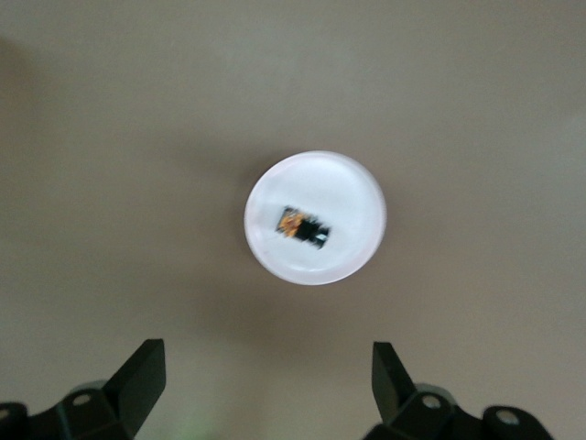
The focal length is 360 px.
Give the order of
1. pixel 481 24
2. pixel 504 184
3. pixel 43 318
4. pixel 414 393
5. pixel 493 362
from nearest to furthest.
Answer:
pixel 414 393 < pixel 481 24 < pixel 504 184 < pixel 43 318 < pixel 493 362

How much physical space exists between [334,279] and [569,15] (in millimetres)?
432

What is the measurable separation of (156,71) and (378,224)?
0.34 m

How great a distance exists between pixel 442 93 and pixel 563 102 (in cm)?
15.8

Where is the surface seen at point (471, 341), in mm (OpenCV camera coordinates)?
(275, 188, 550)

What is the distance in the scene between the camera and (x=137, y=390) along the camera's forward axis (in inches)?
4.86

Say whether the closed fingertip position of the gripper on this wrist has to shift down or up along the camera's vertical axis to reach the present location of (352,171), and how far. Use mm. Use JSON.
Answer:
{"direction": "up", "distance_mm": 124}

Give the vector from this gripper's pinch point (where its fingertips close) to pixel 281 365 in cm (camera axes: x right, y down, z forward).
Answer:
(-1.1, 16.7, 39.3)

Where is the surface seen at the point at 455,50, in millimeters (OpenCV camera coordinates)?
(196, -209, 430)

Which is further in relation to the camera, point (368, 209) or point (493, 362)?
point (493, 362)

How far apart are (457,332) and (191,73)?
1.735ft

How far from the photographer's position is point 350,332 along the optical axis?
542 mm

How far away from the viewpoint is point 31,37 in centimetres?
41.7

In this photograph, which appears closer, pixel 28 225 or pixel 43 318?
pixel 28 225

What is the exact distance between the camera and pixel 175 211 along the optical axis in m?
0.48

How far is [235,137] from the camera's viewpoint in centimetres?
45.6

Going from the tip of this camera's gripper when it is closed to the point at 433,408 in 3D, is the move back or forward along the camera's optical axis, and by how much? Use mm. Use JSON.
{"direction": "back", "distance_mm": 63}

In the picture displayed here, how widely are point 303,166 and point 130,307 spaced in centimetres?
33.1

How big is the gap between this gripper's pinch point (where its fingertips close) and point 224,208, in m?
0.34

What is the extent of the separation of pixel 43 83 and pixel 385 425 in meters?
0.53

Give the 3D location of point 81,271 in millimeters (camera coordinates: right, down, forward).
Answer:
(-307, 72, 506)

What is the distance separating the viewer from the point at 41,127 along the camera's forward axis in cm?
44.8

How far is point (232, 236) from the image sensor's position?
495mm

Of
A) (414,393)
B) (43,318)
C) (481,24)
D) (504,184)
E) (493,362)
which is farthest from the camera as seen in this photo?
(493,362)

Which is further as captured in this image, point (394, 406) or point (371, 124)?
point (371, 124)

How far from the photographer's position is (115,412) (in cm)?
11.2

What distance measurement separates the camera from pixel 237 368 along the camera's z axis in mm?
558
